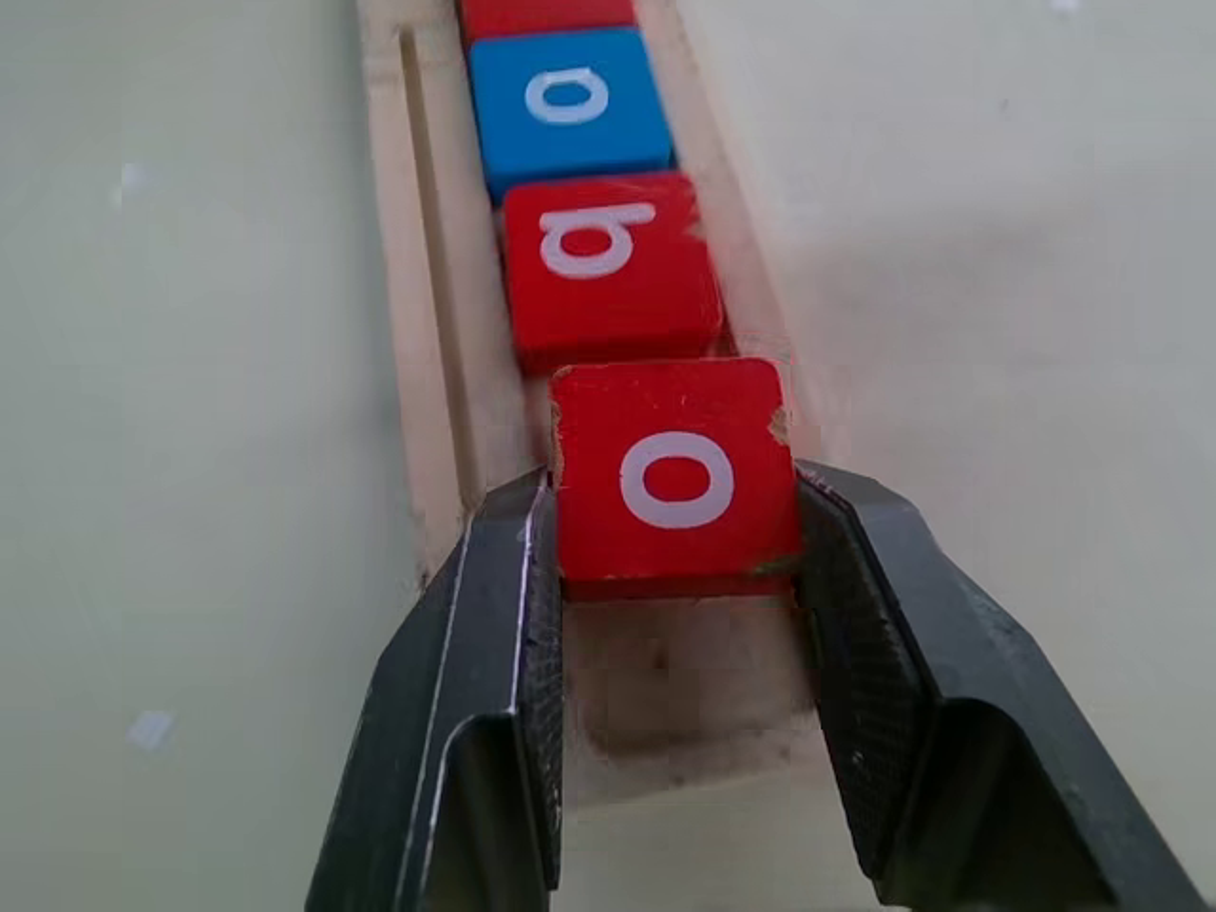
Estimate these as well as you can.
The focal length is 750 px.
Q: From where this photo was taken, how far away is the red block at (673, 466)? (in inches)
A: Looks like 3.8in.
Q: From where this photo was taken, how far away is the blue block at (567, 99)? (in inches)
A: Looks like 5.1in.
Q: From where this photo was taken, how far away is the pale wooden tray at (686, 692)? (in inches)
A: Looks like 3.9in.
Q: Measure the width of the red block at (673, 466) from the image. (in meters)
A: Somewhere near 0.030m.
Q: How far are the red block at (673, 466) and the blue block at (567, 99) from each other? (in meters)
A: ~0.073m
